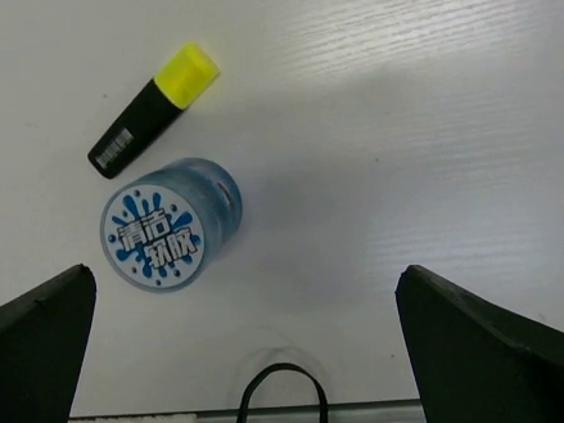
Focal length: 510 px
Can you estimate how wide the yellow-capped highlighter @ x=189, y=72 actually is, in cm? 2.6
